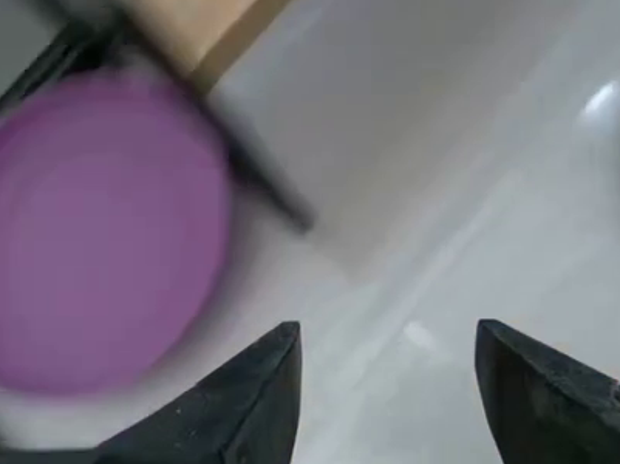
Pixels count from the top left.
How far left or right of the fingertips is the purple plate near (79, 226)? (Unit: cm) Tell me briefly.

Estimate: 18.5 centimeters to the left.

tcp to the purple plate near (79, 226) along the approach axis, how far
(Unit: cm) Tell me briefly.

Something like 21.0 centimeters.

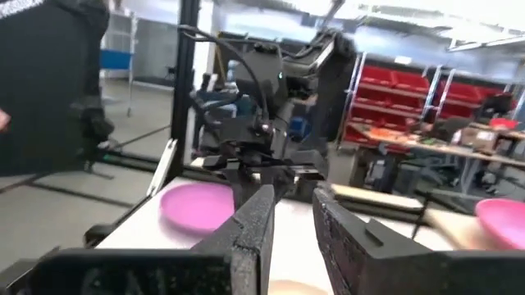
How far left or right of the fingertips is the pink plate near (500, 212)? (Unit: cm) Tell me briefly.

Estimate: 33.1 centimeters to the right.

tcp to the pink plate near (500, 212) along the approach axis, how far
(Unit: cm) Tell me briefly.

Something like 22.7 centimeters.

